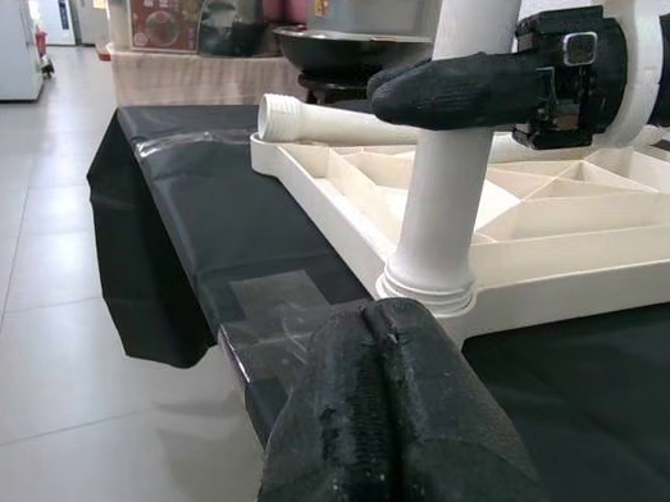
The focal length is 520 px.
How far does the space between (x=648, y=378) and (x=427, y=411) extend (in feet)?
0.932

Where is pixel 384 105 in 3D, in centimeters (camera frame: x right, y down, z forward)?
(2.3, -6.4, 23.2)

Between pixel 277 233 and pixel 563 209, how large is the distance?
23.6 cm

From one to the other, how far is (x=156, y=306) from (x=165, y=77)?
2.515 ft

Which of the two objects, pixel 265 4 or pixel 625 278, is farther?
pixel 265 4

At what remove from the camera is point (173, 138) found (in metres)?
0.636

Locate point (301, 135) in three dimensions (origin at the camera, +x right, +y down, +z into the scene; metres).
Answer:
(-0.033, -0.120, 0.546)

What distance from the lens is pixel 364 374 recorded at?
0.228 ft

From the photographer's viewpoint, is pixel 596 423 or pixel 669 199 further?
pixel 669 199

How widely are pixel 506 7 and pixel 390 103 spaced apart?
0.212 feet

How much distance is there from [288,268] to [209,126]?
1.288 ft

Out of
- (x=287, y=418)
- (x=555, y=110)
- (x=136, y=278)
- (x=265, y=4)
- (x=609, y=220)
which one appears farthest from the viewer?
(x=265, y=4)

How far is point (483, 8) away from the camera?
0.227 metres

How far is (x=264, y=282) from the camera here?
14.17 inches

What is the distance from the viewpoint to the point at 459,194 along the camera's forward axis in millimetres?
257

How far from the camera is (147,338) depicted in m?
0.970

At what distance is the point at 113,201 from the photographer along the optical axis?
33.85 inches

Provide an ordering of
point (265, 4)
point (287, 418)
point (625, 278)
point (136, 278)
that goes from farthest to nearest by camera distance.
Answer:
point (265, 4), point (136, 278), point (625, 278), point (287, 418)

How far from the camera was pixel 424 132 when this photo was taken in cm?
25.6

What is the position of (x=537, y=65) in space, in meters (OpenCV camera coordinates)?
(0.087, -0.079, 0.224)

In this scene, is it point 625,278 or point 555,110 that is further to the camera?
point 625,278

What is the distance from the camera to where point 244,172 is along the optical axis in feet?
1.832

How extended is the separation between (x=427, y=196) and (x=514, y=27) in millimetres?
84
